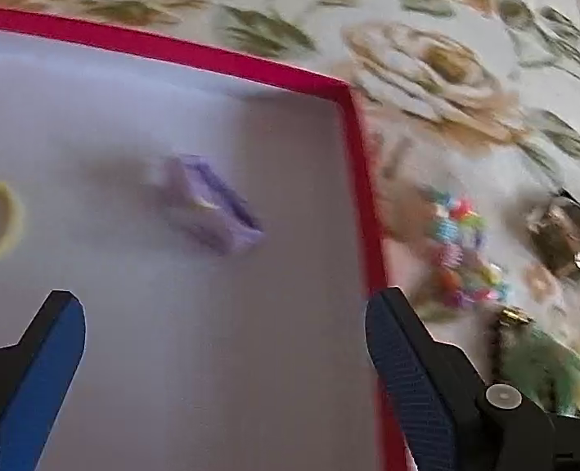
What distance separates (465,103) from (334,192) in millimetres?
139

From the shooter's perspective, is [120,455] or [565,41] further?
[565,41]

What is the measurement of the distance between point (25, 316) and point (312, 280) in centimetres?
12.1

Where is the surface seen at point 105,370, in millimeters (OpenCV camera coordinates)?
(-67, 52, 176)

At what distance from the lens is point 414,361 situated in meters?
0.09

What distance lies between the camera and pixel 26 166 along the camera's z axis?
0.20 m

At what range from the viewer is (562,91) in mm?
390

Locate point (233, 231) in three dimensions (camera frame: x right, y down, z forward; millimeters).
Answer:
(-24, -2, 218)

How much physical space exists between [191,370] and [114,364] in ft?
0.10

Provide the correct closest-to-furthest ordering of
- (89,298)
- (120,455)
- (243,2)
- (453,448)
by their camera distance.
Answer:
1. (453,448)
2. (120,455)
3. (89,298)
4. (243,2)

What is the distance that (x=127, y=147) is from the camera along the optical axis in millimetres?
223

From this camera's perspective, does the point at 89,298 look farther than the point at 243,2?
No

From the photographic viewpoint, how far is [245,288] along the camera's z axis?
212mm

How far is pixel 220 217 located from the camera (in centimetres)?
21.9

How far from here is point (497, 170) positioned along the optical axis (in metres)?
0.30

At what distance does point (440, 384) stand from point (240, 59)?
0.21 metres

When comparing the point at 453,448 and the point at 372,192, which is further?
the point at 372,192

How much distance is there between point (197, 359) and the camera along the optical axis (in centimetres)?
19.1

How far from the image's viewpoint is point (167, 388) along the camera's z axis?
0.18 m

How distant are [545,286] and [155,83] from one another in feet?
0.83

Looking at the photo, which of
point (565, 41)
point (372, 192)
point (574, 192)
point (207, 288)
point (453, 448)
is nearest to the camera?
point (453, 448)

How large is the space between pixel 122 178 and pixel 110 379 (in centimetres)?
8.9

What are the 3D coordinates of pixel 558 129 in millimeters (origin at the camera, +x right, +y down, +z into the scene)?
(215, -75, 355)
